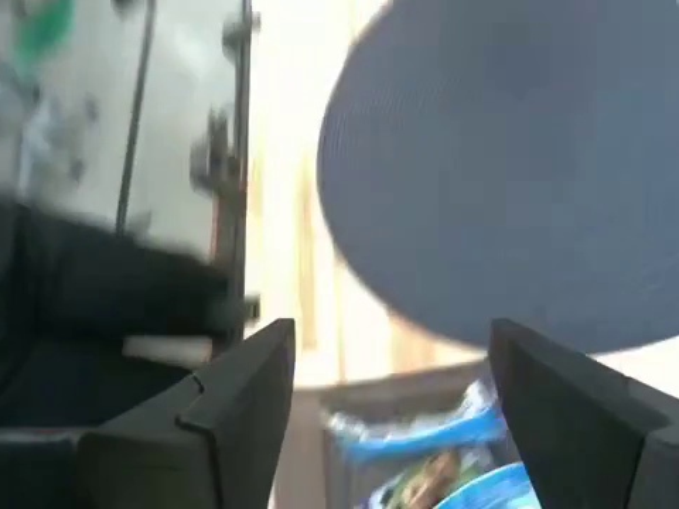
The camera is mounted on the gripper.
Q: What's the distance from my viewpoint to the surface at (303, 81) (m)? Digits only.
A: 0.470
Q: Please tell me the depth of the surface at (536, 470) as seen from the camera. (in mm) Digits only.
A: 84
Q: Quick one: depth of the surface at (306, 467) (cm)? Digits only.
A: 30.4
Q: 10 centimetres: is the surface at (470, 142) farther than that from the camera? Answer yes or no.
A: yes
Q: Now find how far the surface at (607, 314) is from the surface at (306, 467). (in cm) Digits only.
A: 21.2
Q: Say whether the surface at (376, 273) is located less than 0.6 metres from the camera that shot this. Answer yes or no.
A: yes
